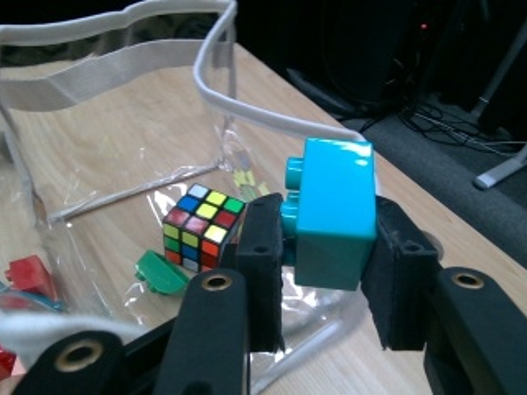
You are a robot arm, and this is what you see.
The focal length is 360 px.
If the two objects were actually the same size, which would look smaller in the image, the block at (x=326, y=209) or the puzzle cube at (x=201, y=221)?
The puzzle cube.
Taking x as the pixel column, increasing rightward, which object would argmin over x return: the puzzle cube at (x=201, y=221) or the block at (x=326, y=209)?
The puzzle cube.
If the puzzle cube at (x=201, y=221) were moved to the other side of the block at (x=326, y=209), which way would it travel in the picture, left or right?
Right.
If the block at (x=326, y=209) and the puzzle cube at (x=201, y=221) were slid sideways until both sat on one line of sight from the camera, which would block the view of the other, the block at (x=326, y=209) or the puzzle cube at (x=201, y=221)?
The block.
